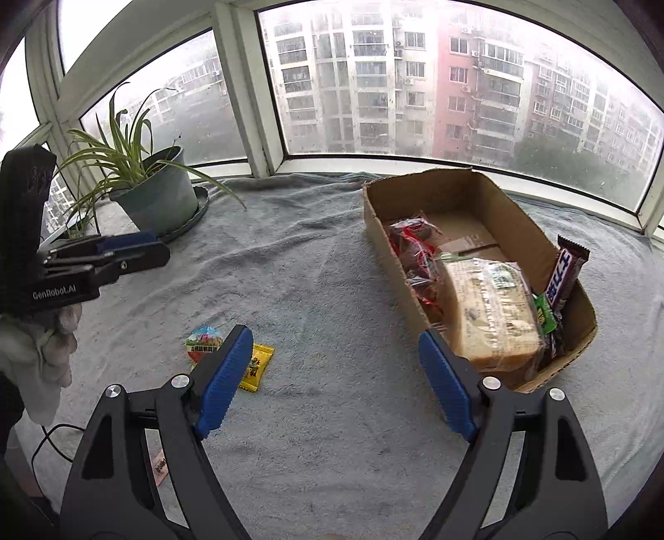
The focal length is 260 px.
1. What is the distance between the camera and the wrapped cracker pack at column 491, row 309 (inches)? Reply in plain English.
From the lens, the wrapped cracker pack at column 491, row 309 is about 7.0 inches away.
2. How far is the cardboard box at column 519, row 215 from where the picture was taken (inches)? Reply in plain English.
The cardboard box at column 519, row 215 appears at a camera distance of 9.2 inches.
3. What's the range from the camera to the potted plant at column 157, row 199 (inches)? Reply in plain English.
The potted plant at column 157, row 199 sits 12.1 inches from the camera.
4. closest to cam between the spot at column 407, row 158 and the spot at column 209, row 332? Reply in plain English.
The spot at column 407, row 158 and the spot at column 209, row 332 differ in depth, and the closer of them is the spot at column 209, row 332.
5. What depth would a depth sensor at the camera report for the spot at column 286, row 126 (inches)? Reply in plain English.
The picture puts the spot at column 286, row 126 at a depth of 15.6 inches.
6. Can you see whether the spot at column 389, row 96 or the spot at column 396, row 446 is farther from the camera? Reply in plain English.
Between the spot at column 389, row 96 and the spot at column 396, row 446, the object deeper in the scene is the spot at column 389, row 96.
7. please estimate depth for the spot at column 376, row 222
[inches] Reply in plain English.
In camera coordinates, the spot at column 376, row 222 has a depth of 9.6 inches.
